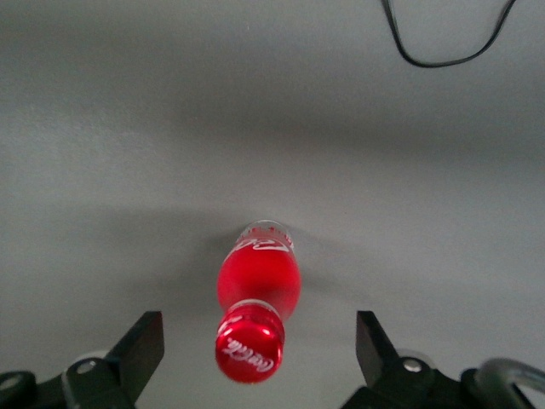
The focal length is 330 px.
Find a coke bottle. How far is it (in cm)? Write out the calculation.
Pixel: (260, 277)
Opposite edges: (219, 300), (297, 302)
Span in pixels = sqrt((297 - 219)**2 + (302 - 300)**2) = 78 px
Actual span ~ 4.1 cm
Depth = focal length * actual span / span in pixels = 330 * 4.1 / 78 = 17.3 cm
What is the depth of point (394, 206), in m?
0.301
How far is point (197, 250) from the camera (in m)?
0.300
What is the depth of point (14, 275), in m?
0.300
